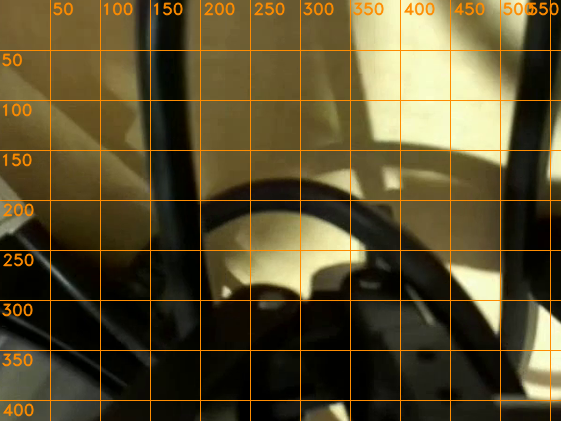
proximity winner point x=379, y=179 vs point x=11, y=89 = point x=379, y=179
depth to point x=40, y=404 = 7.8 in
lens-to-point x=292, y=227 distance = 8.0 in
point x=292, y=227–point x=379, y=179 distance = 1.4 in
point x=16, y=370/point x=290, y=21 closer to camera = point x=290, y=21
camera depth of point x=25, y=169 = 9.3 in
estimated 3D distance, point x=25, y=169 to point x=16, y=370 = 2.7 in
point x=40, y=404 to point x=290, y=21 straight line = 5.0 in
